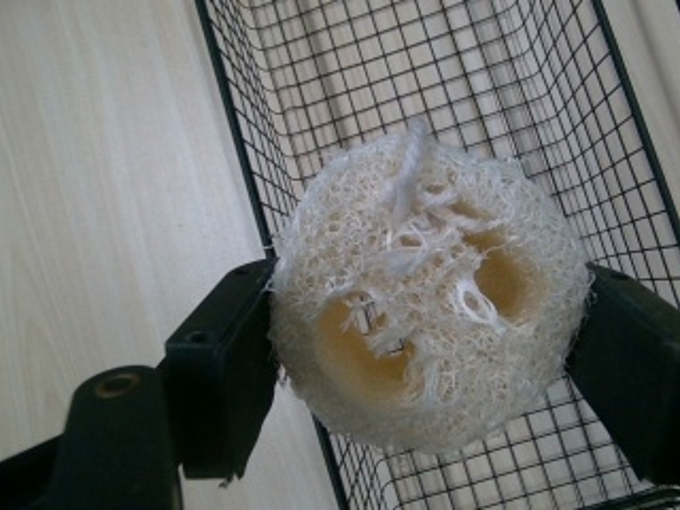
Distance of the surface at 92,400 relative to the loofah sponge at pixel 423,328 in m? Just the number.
0.050

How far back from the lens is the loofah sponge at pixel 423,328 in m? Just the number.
0.079

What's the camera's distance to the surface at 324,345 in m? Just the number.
0.083

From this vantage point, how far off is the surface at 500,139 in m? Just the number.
0.241

